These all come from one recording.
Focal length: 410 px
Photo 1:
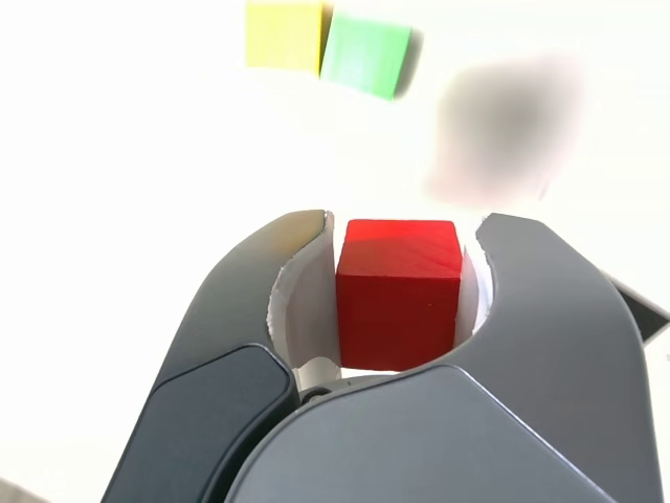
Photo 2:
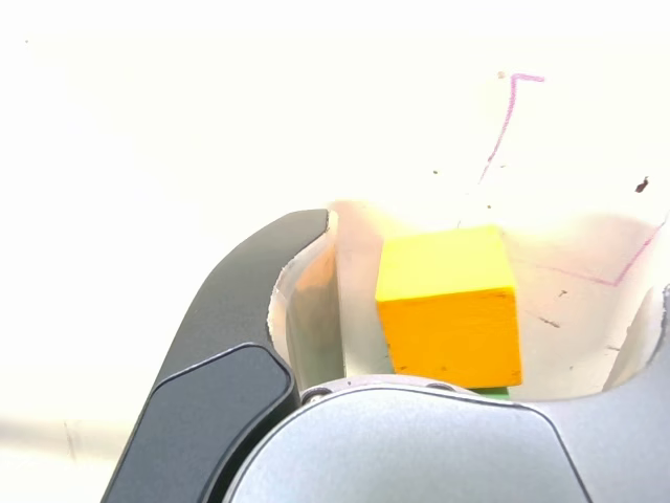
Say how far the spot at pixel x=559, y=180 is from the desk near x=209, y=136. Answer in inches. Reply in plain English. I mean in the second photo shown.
I'd say 4.9 in.

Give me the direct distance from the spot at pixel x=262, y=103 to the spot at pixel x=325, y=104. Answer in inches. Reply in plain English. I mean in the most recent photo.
They're about 0.9 in apart.

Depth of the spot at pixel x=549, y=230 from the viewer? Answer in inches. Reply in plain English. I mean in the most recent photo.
That's 5.7 in.

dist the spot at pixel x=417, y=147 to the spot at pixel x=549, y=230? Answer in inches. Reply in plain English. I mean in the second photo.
Estimated: 2.2 in.

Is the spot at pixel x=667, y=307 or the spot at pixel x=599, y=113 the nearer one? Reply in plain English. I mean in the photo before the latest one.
Pretty sure it's the spot at pixel x=599, y=113.

